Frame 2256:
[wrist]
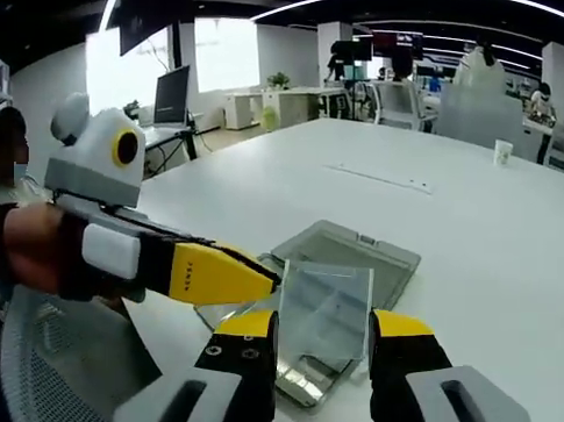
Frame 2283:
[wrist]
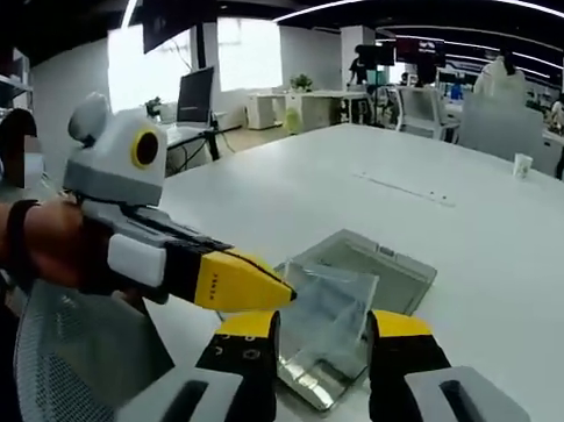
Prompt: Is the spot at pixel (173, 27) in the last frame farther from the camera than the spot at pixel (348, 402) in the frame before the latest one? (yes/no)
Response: yes

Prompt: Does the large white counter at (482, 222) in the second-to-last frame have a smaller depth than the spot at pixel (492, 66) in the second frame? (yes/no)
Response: yes

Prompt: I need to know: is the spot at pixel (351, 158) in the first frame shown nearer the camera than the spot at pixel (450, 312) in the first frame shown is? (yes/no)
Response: no

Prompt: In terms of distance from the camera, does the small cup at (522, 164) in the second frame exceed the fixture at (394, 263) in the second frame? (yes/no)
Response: yes

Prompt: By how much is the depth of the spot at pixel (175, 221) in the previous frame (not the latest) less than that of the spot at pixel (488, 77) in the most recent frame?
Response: 31.4 in

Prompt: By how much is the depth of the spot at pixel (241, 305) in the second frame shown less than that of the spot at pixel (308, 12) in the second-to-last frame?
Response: 168.0 in

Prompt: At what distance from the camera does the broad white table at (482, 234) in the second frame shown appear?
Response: 14.0 in

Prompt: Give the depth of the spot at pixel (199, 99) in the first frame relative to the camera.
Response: 173.8 in

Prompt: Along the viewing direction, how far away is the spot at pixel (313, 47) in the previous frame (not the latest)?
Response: 224.5 in

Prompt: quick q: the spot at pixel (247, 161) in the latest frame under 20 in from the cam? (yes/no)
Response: no

